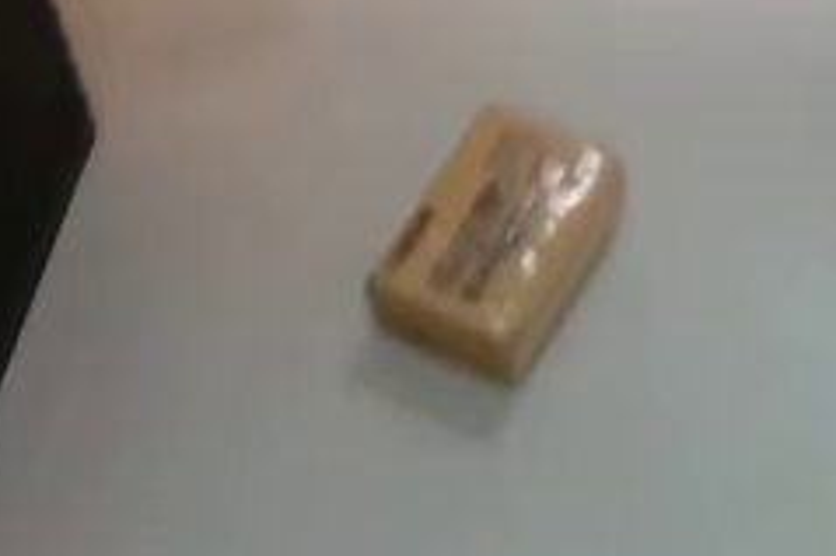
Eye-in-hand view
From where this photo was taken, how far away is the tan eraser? ~28.0 cm
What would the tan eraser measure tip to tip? ~3.5 cm
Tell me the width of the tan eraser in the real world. ~2.4 cm
